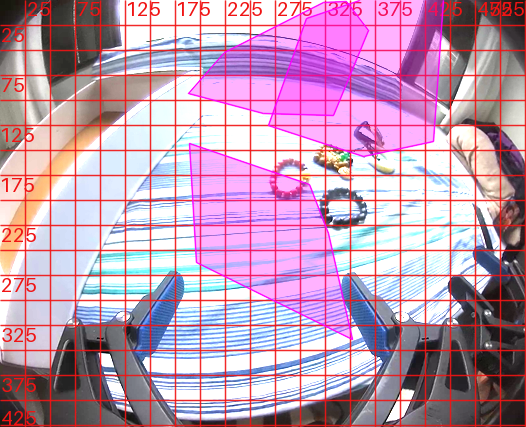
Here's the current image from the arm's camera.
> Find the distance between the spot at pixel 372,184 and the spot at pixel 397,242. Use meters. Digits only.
0.107
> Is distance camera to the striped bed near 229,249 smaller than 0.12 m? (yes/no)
No.
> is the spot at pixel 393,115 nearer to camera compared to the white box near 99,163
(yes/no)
No.
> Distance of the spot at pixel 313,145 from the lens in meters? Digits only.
0.339
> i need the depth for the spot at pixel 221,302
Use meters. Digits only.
0.180
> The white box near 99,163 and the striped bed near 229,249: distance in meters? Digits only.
0.169
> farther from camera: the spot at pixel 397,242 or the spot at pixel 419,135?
spot at pixel 419,135
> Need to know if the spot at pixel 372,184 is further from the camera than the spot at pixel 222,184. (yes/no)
Yes.
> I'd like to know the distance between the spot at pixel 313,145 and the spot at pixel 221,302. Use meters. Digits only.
0.295
